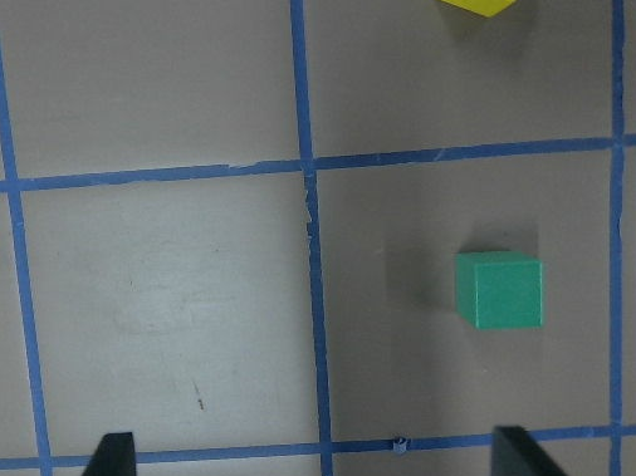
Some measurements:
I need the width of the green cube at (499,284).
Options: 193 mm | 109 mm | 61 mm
61 mm
